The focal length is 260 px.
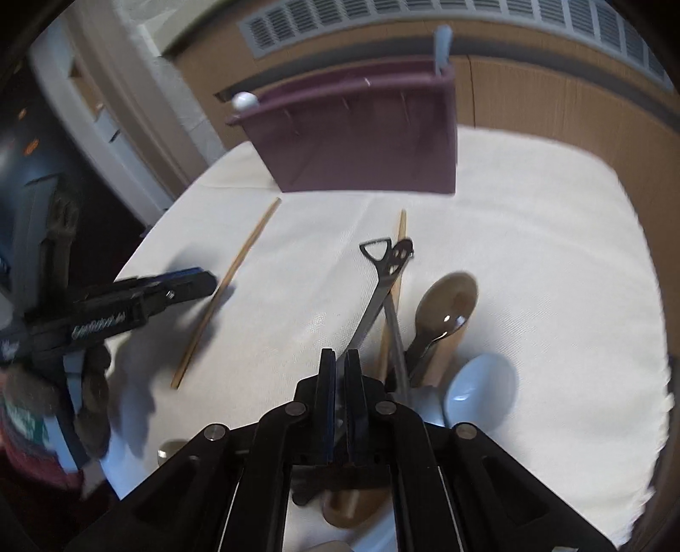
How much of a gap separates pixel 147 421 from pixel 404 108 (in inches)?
11.91

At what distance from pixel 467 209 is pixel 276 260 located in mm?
155

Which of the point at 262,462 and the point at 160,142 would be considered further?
the point at 160,142

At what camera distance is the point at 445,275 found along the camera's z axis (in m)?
0.151

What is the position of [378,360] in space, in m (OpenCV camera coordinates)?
(0.022, 0.038, 0.134)

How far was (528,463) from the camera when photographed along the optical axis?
80 mm

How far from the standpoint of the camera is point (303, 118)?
166 mm

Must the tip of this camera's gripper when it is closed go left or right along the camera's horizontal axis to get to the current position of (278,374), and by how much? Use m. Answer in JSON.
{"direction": "left", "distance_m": 0.037}

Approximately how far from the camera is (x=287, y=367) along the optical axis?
150mm

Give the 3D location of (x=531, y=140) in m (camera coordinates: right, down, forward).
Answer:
(0.227, -0.173, 0.207)

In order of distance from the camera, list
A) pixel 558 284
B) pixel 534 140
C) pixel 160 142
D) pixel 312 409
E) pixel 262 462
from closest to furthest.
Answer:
pixel 262 462, pixel 312 409, pixel 558 284, pixel 534 140, pixel 160 142

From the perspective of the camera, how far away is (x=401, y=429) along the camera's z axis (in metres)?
0.068

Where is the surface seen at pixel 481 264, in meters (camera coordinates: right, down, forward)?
(0.091, -0.015, 0.148)

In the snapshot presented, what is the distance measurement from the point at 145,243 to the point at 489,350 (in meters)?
0.426

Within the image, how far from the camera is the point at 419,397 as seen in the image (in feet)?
0.356

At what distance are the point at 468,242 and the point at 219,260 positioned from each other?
0.697 ft

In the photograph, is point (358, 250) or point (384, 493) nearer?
point (384, 493)

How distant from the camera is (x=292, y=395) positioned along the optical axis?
0.139 m

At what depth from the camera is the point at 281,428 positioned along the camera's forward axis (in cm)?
6.9

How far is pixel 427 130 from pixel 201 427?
251 millimetres

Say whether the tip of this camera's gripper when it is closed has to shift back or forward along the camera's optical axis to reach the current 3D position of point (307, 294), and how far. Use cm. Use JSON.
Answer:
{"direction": "forward", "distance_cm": 4.6}

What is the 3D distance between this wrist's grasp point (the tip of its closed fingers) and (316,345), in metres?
0.027

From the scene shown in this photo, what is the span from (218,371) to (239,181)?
0.835ft

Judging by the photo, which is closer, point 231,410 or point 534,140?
point 231,410

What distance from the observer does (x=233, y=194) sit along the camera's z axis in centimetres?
29.8

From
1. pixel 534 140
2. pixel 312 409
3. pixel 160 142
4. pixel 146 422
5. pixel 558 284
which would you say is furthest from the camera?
pixel 160 142

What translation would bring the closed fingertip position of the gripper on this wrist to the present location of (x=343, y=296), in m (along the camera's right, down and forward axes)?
(0.002, -0.031, 0.037)
